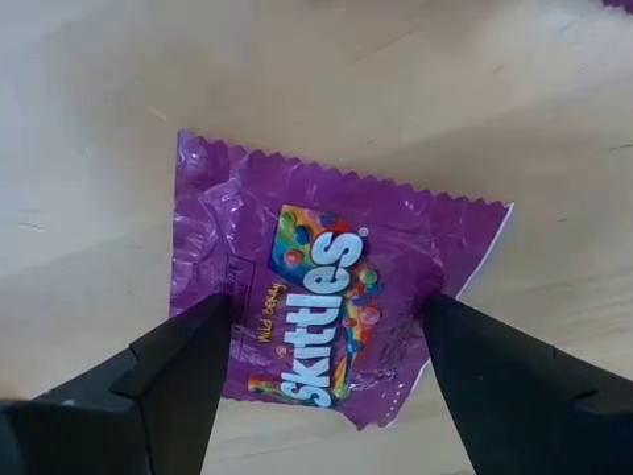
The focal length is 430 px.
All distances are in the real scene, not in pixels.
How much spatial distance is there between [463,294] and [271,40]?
0.241 feet

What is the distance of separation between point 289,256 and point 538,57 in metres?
0.06

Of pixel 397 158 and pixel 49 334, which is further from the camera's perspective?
pixel 49 334

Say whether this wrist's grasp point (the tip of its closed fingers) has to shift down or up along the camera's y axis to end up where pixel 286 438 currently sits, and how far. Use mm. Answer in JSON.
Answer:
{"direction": "down", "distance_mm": 48}

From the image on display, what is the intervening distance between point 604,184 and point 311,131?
0.06m

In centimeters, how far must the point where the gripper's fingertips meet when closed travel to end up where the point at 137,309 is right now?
5.3

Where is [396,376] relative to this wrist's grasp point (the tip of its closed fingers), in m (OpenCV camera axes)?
(0.016, 0.016, 0.001)

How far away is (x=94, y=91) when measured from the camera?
0.08m

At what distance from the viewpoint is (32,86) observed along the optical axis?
8.2cm

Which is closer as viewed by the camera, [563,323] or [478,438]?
[478,438]

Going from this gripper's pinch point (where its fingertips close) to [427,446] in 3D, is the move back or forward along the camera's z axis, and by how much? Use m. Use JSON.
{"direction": "forward", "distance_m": 0.033}

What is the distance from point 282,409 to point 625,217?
10.5 centimetres

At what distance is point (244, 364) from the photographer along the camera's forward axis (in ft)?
0.35

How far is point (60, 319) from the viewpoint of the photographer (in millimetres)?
116

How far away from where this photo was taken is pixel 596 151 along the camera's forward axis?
87 millimetres

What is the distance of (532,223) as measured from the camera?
0.10 metres

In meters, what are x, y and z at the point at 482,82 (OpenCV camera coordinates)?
(0.030, -0.028, 0.080)

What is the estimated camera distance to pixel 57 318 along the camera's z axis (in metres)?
0.12

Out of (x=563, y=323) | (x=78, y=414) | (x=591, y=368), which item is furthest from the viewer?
(x=563, y=323)

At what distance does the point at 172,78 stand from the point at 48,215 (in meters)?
0.05

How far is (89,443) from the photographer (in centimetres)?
4.4

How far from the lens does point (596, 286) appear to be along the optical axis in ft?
0.34

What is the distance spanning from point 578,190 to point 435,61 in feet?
0.14

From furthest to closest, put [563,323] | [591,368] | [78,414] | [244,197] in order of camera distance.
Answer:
[563,323], [244,197], [591,368], [78,414]

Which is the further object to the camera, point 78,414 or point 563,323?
point 563,323

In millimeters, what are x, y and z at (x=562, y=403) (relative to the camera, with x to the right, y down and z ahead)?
(35, 24, 62)

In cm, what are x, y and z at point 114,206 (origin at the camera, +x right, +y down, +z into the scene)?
(-4.7, -0.7, 9.6)
